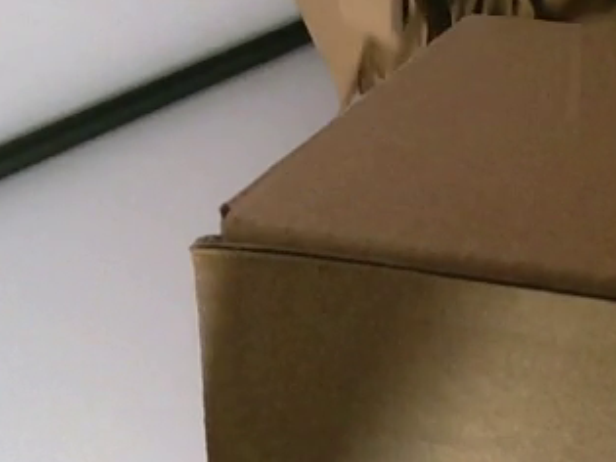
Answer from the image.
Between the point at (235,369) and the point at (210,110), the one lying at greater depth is the point at (210,110).
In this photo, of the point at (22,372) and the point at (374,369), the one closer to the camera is the point at (374,369).
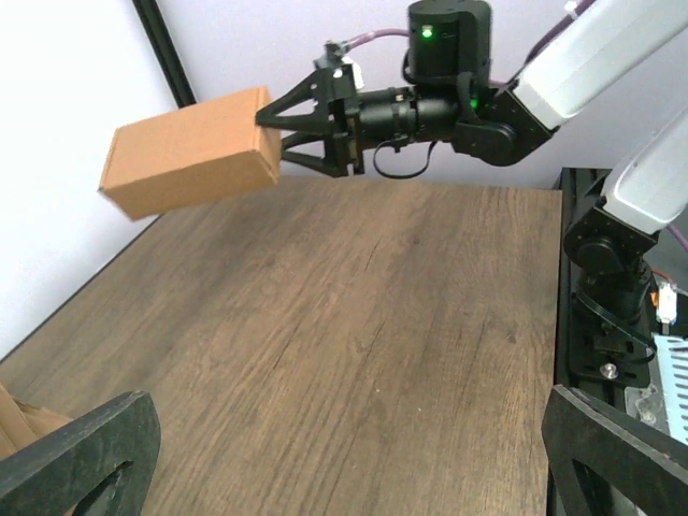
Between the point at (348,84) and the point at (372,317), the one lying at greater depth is the point at (372,317).
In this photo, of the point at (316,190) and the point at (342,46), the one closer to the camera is the point at (342,46).
